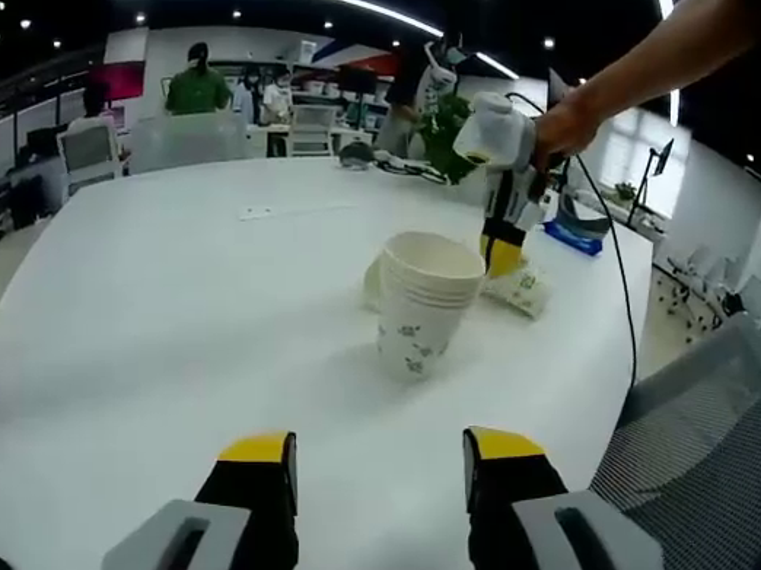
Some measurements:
the cup at (432, 276) width (real): 60 mm
